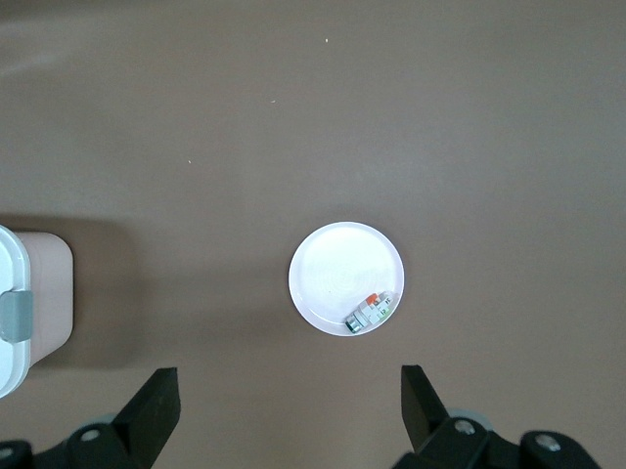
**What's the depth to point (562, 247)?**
~610 mm

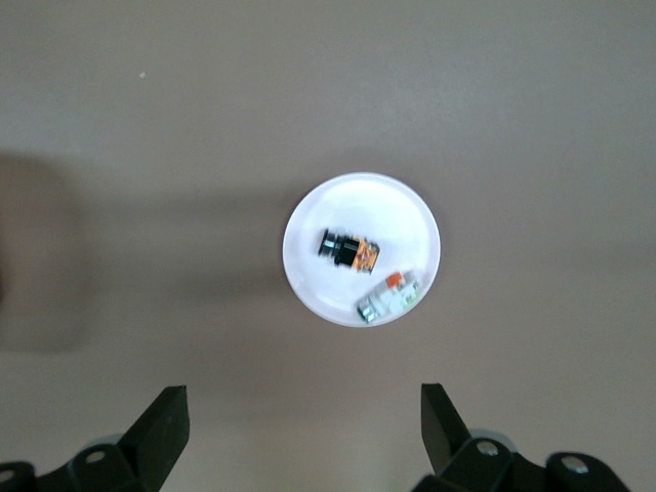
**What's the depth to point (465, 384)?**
~521 mm

